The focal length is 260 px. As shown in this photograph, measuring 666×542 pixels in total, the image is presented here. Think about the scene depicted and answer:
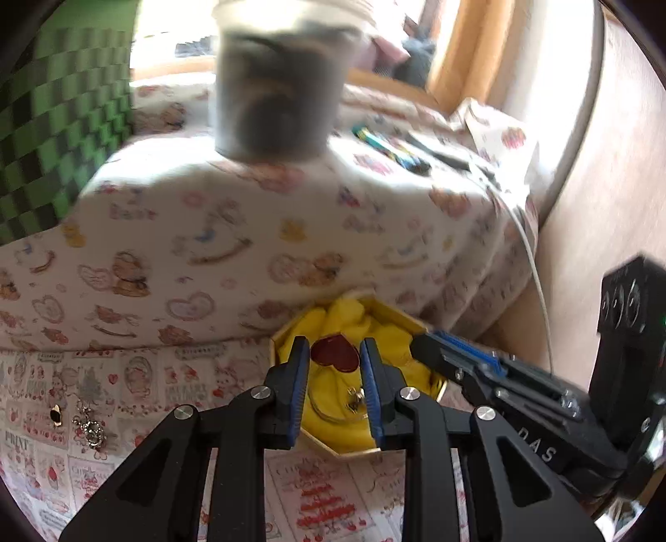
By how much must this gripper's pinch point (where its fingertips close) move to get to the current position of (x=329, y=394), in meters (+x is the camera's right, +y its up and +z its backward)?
(-0.001, -0.048, -0.038)

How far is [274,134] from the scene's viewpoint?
0.116 metres

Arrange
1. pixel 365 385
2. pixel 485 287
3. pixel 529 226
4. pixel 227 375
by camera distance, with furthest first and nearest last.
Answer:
pixel 485 287
pixel 529 226
pixel 227 375
pixel 365 385

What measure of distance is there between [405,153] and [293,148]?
3.37 inches

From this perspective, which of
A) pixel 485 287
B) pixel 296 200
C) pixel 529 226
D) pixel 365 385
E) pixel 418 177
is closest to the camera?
pixel 365 385

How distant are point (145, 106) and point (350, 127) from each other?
7.14 inches

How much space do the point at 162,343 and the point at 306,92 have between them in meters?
0.206

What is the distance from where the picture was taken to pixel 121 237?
102 mm

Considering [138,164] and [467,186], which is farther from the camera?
[467,186]

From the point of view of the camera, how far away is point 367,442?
132 millimetres

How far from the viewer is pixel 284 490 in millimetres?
124

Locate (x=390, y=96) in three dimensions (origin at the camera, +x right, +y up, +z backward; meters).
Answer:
(0.062, 0.190, -0.212)

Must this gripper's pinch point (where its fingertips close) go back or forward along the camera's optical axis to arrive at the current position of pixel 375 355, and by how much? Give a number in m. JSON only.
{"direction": "back", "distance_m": 0.027}

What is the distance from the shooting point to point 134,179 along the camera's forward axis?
0.300ft

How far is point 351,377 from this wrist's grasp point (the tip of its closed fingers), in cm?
6.4

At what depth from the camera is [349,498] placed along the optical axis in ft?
0.411

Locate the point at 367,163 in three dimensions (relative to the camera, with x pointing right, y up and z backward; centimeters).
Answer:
(2.3, 7.4, -15.1)

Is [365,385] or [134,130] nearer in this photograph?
[365,385]

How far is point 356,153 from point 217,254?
4.39 inches

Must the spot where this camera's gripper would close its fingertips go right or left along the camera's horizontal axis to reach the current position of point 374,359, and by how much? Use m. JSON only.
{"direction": "right", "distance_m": 0.018}

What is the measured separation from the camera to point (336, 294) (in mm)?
200

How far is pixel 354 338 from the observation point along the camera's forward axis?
194mm

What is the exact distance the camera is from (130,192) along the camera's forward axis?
90mm

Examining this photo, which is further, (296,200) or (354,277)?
(354,277)

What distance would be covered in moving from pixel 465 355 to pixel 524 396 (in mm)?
45

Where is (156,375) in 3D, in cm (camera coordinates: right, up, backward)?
(-13.8, -7.7, -15.7)

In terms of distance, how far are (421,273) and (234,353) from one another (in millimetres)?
170
